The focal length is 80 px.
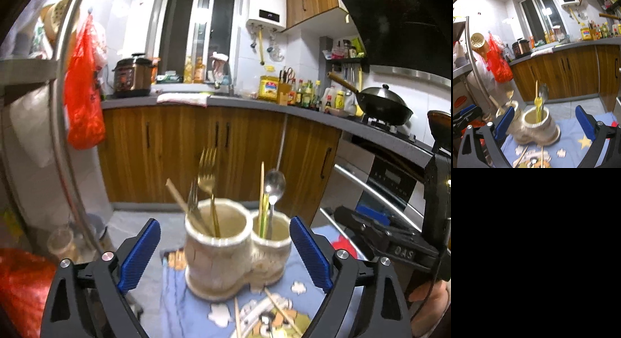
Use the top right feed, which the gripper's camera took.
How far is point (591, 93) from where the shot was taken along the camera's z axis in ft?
3.029

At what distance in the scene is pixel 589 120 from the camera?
0.068 metres

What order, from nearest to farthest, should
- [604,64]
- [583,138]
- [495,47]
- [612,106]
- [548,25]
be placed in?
[583,138], [612,106], [604,64], [495,47], [548,25]

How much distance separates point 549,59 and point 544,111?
0.796 metres

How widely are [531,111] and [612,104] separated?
71.3cm

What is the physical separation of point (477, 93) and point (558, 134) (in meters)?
0.792

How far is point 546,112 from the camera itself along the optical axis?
0.711ft

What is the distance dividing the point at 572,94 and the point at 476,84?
3.611 ft

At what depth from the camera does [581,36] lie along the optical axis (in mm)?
1023

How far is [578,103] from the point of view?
3.339 ft

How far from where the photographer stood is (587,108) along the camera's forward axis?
857mm

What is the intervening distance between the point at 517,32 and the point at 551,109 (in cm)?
146.6

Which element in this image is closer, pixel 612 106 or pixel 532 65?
pixel 612 106

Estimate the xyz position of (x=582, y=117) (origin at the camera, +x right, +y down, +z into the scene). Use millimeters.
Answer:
(55, 42, 82)

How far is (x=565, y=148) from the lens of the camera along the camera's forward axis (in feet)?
0.600

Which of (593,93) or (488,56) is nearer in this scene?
(488,56)

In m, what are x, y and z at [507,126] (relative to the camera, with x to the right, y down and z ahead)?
(-0.038, 0.051, 0.085)

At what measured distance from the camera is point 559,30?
1.010 meters

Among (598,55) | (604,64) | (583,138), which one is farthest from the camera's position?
(598,55)

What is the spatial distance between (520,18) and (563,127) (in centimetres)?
184.3

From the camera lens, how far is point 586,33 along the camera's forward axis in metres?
0.873

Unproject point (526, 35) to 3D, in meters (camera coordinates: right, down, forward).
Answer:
(-0.229, -0.962, 1.400)

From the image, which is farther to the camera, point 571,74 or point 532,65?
point 532,65
